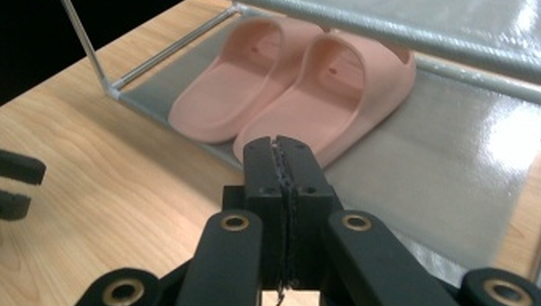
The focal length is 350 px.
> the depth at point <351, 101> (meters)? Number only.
0.374
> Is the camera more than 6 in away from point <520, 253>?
Yep
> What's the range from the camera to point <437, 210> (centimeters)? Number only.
30.9
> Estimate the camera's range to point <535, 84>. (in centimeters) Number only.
14.1
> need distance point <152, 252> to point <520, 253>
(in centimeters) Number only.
29.5
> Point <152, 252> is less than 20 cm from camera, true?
Nope
